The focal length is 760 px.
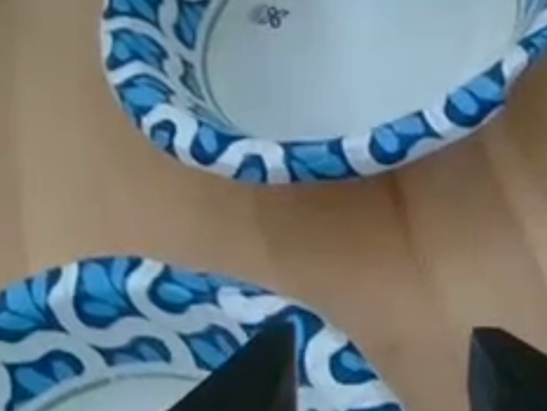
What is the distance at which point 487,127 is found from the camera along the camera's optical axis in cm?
27.7

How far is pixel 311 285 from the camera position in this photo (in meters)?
0.26

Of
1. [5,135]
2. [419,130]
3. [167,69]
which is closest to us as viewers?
[419,130]

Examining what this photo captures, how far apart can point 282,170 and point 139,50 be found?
86 millimetres

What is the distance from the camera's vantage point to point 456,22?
0.993ft

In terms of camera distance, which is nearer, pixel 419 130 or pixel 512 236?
pixel 419 130

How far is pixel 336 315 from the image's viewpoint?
0.25 meters

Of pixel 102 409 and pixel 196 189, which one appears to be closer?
pixel 102 409

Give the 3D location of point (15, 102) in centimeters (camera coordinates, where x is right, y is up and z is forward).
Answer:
(-12.0, 4.8, 35.8)

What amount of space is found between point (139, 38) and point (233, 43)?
0.06 meters

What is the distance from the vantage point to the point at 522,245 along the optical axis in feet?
0.81

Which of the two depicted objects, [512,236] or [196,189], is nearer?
[512,236]

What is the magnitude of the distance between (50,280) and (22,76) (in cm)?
17.1

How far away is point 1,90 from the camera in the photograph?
365mm

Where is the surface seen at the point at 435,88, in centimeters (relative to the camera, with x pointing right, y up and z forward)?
(6.3, 4.5, 29.3)

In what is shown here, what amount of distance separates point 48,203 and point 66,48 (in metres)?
0.09

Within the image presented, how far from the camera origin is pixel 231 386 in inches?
3.28

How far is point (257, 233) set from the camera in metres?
0.28

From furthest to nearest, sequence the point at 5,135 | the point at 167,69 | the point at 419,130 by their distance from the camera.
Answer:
the point at 5,135, the point at 167,69, the point at 419,130

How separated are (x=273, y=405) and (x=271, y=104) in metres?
0.24

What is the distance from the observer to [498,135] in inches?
10.79

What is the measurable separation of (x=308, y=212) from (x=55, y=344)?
0.332 feet

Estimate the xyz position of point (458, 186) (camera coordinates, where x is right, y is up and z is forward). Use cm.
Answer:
(6.6, 0.6, 26.7)
